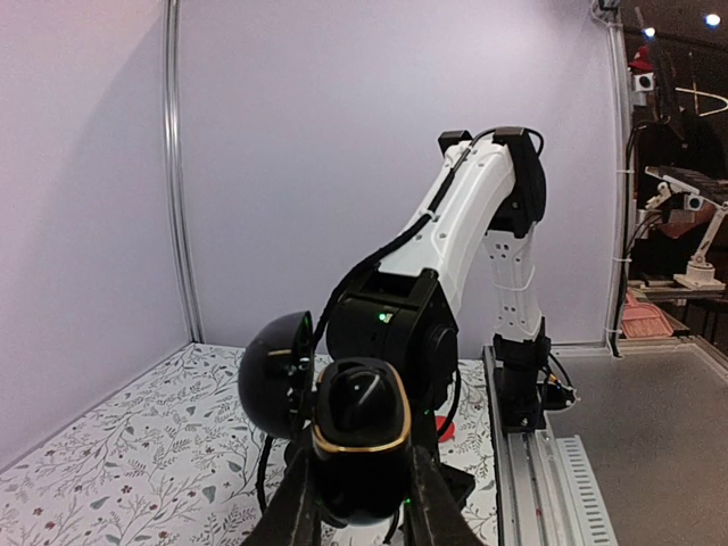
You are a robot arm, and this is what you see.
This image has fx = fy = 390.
[request] Need the closer of the spot at (307, 180) and the charging case at (362, 428) to the camera. Use a full sentence.
[reply] Of the spot at (307, 180) and the charging case at (362, 428), the shallower in depth is the charging case at (362, 428).
[request] Tell me the distance between the charging case at (362, 428) and the spot at (408, 24). (Unit: millimeters) Use a full sentence.
[reply] distance from the charging case at (362, 428) to the spot at (408, 24) is roughly 826 millimeters
[request] What's nearer the camera in this picture, the spot at (436, 100) or the spot at (393, 304)? Use a full sentence.
[reply] Out of the spot at (436, 100) and the spot at (393, 304), closest to the camera is the spot at (393, 304).
[request] nearer the camera? the spot at (484, 162) or the spot at (257, 432)
Use a full sentence.
[reply] Weighing the spot at (484, 162) against the spot at (257, 432) for camera distance, the nearer is the spot at (484, 162).
[request] I'd like to know the distance between the spot at (39, 152) and the spot at (307, 180). (Unit: millimeters) Use a full sentence.
[reply] The spot at (307, 180) lies at a distance from the spot at (39, 152) of about 555 millimeters.
[request] I want to know how far the spot at (39, 152) is from the camera. (Unit: millimeters) Use a full sentence.
[reply] The distance between the camera and the spot at (39, 152) comes out to 504 millimeters.
[request] For the log: distance between the spot at (393, 304) and the spot at (484, 162)? (Unit: millimeters) Use a full sentence.
[reply] The estimated distance from the spot at (484, 162) to the spot at (393, 304) is 163 millimeters.
